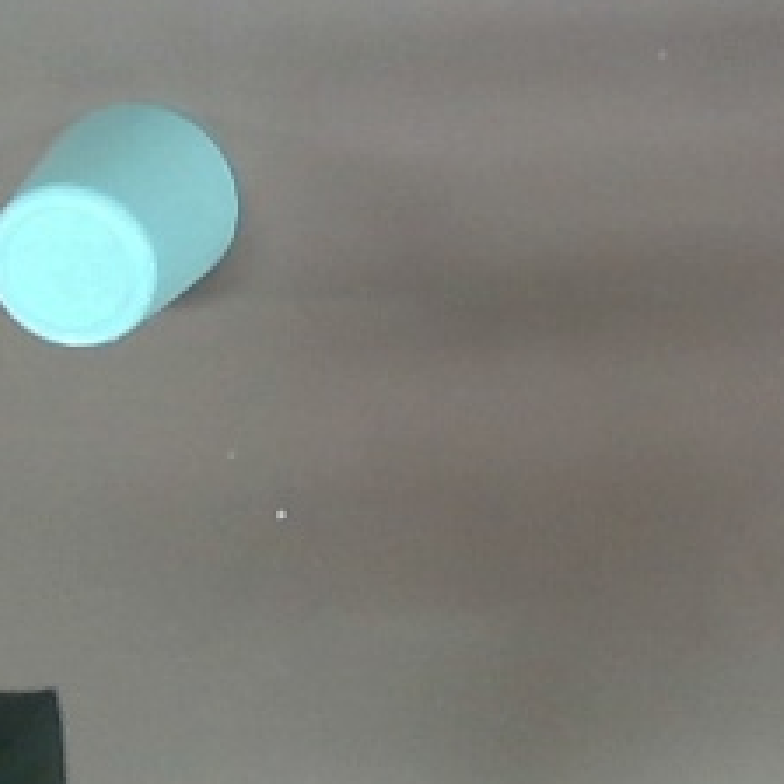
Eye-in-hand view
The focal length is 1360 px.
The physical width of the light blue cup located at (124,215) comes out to 6.5 cm.
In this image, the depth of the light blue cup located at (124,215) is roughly 44.1 cm.
